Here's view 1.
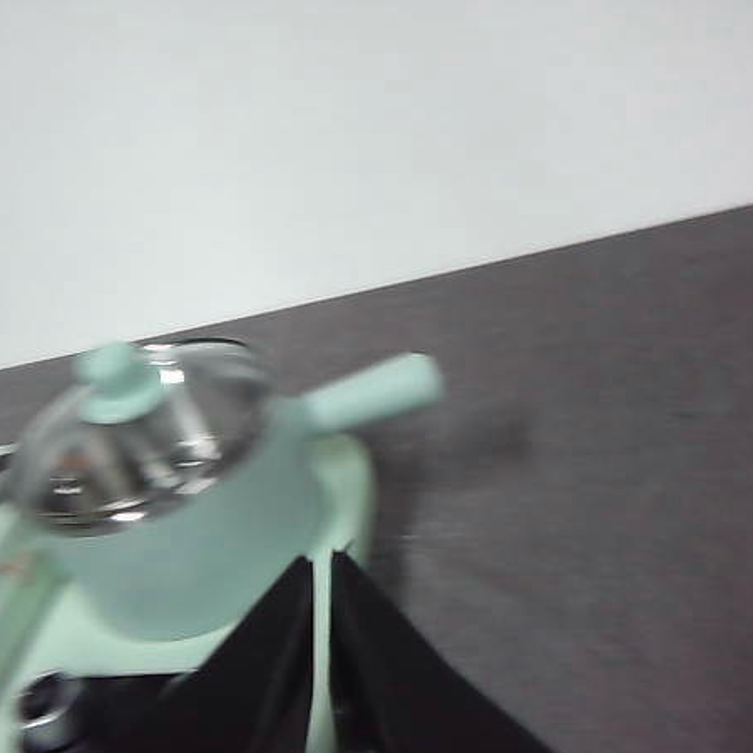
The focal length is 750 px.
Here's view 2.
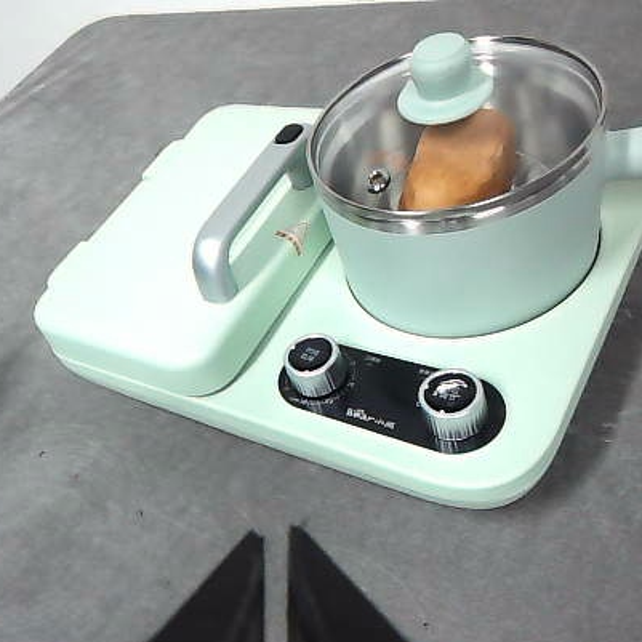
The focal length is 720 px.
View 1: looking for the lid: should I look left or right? Left
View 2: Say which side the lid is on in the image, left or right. Right
